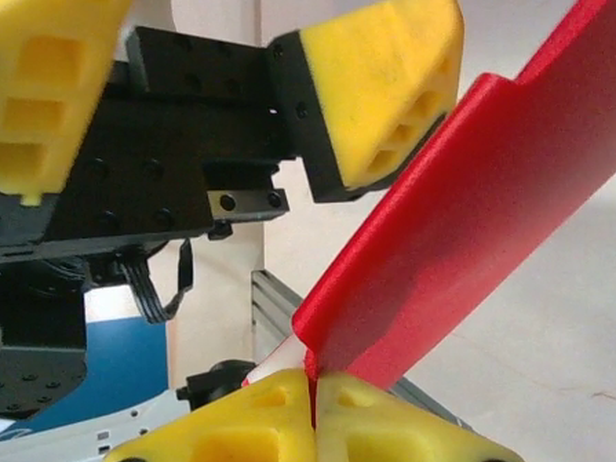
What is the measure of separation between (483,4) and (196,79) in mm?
206

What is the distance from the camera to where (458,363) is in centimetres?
35.6

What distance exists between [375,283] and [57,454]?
39.1 centimetres

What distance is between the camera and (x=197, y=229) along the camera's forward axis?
156 millimetres

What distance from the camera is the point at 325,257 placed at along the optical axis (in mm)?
543

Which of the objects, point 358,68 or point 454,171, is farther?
point 358,68

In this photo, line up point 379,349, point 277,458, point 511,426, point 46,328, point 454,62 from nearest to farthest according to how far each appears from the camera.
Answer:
point 277,458, point 379,349, point 454,62, point 46,328, point 511,426

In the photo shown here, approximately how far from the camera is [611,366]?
0.249 metres

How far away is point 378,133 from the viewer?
0.158 m

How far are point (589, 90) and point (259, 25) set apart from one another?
0.662 metres

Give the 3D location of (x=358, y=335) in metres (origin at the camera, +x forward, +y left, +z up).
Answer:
(0.102, -0.009, -0.019)

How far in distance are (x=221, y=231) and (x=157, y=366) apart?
0.619 metres

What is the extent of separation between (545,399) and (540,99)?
254 millimetres

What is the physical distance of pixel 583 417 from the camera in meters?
0.266

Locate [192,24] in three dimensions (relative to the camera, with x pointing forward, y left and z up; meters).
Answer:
(0.689, 0.150, 0.269)

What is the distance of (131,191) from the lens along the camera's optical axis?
147mm

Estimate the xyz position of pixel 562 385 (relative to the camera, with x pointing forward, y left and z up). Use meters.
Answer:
(0.277, -0.129, -0.078)

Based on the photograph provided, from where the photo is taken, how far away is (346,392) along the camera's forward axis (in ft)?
0.276

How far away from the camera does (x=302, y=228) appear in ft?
1.962

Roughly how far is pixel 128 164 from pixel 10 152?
4.9 centimetres

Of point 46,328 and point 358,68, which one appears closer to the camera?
point 358,68

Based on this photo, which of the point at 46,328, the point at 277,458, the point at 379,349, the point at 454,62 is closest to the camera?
the point at 277,458

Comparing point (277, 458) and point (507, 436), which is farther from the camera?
point (507, 436)
